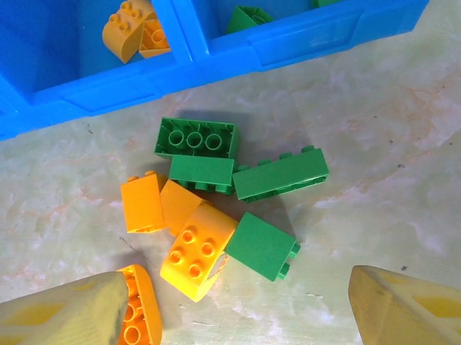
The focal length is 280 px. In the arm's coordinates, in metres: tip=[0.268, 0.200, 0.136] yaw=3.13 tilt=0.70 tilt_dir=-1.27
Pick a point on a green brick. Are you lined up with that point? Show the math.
Green brick: pixel (258, 244)
Going straight down, the gripper lands at: (274, 260)
Gap right in the picture ≈ -0.010 m
Gap up in the picture ≈ 0.010 m
Picture right, in the arm's axes = (cos(yaw), sin(yaw)) = (cos(3.13), sin(3.13)) = (-1.000, 0.012)
Picture up, in the arm's axes = (-sin(yaw), cos(yaw)) = (-0.012, -1.000)
Move = gap right × picture right + gap up × picture up = -0.010 × (-1.000, 0.012) + 0.010 × (-0.012, -1.000) = (0.010, -0.010) m
Goal = tip + move = (0.268, 0.200) + (0.010, -0.010) = (0.278, 0.190) m
Distance to move = √(0.010² + (-0.010)²) = 0.014 m
Lined up (within 0.02 m)? 0.014 < 0.02, so yes
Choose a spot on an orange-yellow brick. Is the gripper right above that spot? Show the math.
Orange-yellow brick: pixel (192, 265)
Going straight down, the gripper lands at: (274, 260)
Gap right in the picture ≈ -0.051 m
Gap up in the picture ≈ -0.002 m
Picture right, in the arm's axes = (cos(yaw), sin(yaw)) = (cos(3.13), sin(3.13)) = (-1.000, 0.012)
Picture up, in the arm's axes = (-sin(yaw), cos(yaw)) = (-0.012, -1.000)
Move = gap right × picture right + gap up × picture up = -0.051 × (-1.000, 0.012) + (-0.002) × (-0.012, -1.000) = (0.051, 0.001) m
Goal = tip + move = (0.268, 0.200) + (0.051, 0.001) = (0.319, 0.201) m
Distance to move = √(0.051² + 0.001²) = 0.051 m
Lined up (within 0.02 m)? 0.051 ≥ 0.02, so no
